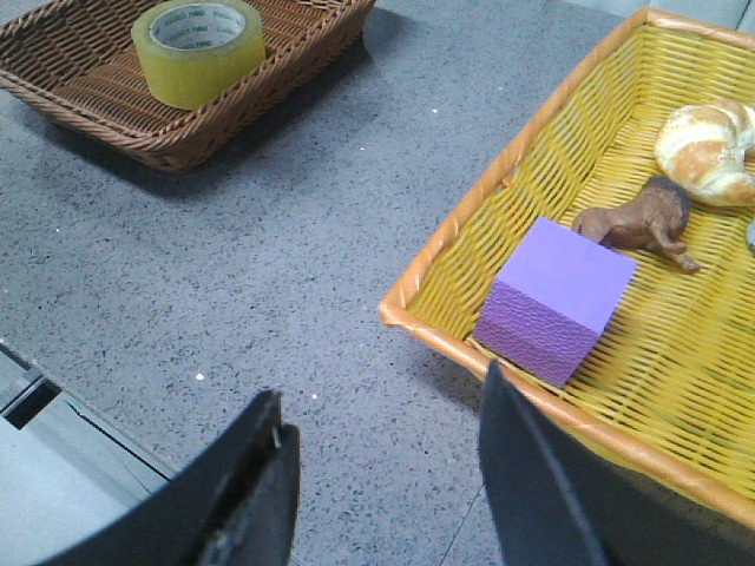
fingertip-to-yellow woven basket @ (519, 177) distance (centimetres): 31.7
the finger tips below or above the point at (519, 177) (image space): below
